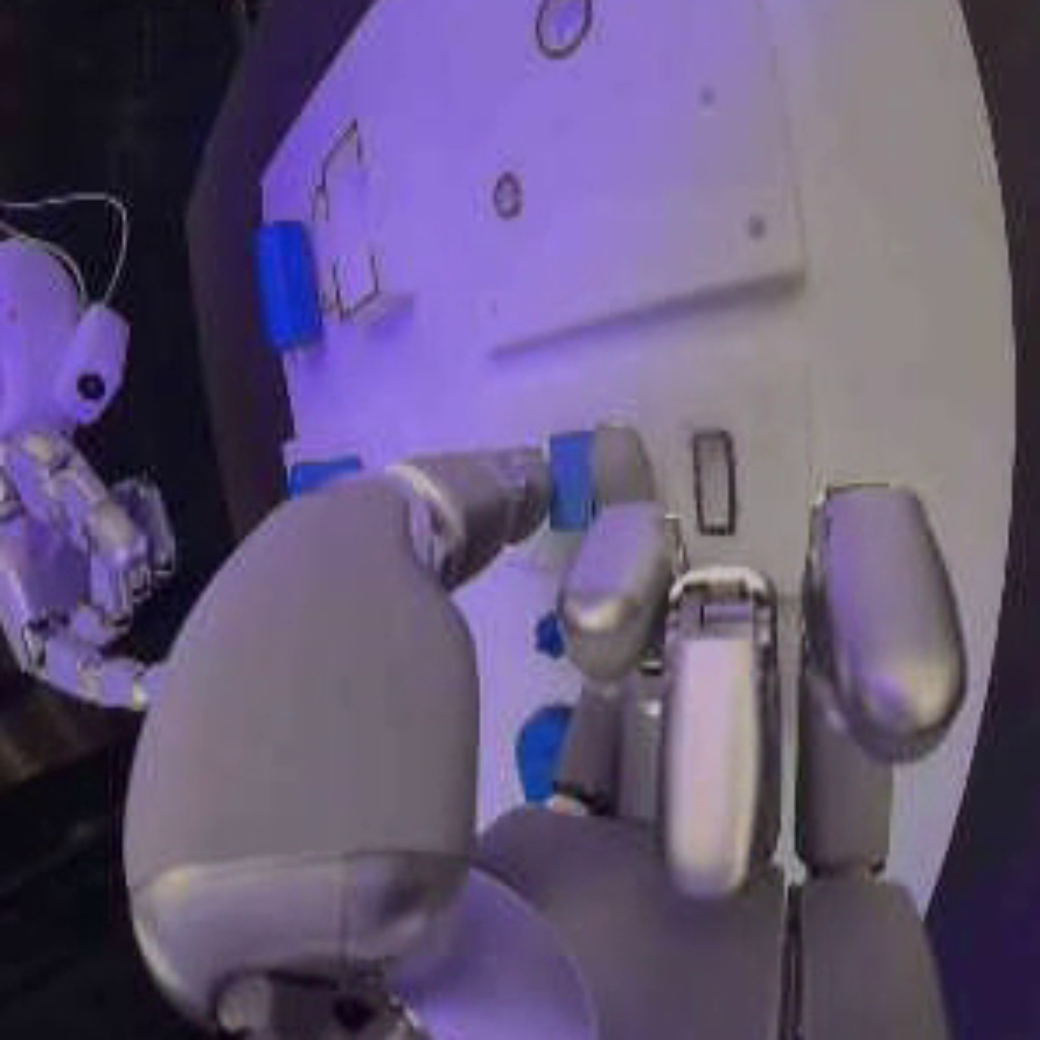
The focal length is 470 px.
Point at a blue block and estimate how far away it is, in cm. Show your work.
Pixel: (288, 292)
Endpoints: (280, 222), (295, 343)
Size in the image = √((295 - 280)² + (343 - 222)²) = 122 px
Actual size ≈ 6.3 cm
Distance from the camera = focal length × actual size / size in the image = 470 × 6.3 / 122 = 24.3 cm
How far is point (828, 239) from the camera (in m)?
0.091
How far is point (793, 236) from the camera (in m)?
0.093
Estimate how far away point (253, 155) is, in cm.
31.6
